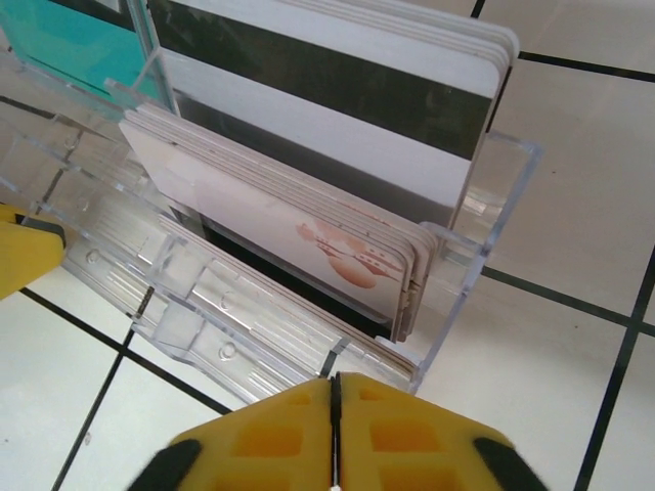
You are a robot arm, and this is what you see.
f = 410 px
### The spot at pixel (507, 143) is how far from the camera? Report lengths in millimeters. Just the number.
175

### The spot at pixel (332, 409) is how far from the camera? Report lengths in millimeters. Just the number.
76

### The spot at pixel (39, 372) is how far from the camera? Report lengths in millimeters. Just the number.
212

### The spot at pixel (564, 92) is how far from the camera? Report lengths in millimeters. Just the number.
174

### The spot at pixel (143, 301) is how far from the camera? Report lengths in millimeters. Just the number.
205

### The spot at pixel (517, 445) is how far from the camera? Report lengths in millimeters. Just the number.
148

